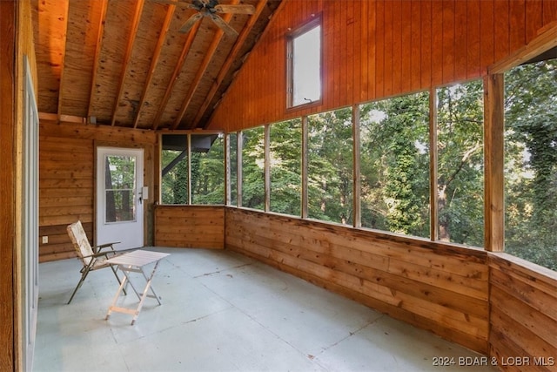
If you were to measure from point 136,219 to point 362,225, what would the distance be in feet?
15.2

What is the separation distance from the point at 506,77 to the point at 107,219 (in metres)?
6.40

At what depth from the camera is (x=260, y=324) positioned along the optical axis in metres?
2.81

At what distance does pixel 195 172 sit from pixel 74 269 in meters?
4.56

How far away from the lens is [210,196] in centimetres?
788

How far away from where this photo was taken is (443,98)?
123 inches

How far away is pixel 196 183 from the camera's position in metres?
8.46

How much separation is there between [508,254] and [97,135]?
21.2 feet

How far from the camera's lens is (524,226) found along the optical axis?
2.29m

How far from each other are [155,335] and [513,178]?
352 cm

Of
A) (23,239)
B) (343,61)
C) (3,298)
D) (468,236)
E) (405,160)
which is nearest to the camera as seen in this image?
(3,298)

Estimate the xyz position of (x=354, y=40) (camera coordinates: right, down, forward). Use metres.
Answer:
(0.94, -1.79, 3.40)

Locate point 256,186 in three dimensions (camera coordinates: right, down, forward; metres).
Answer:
(-0.55, 0.00, 6.77)

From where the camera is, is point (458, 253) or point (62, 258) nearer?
point (458, 253)

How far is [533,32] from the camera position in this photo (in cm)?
211

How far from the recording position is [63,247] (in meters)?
5.02

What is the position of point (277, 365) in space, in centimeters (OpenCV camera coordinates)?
(-1, 144, 222)

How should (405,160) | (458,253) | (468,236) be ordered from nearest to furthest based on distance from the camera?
(458,253) < (468,236) < (405,160)

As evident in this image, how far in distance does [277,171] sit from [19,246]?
5.60 metres

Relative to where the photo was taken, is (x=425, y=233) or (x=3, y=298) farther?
(x=425, y=233)

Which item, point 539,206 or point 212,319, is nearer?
point 539,206

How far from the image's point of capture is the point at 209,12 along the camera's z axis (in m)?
2.97

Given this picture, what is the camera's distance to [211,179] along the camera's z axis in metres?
8.32
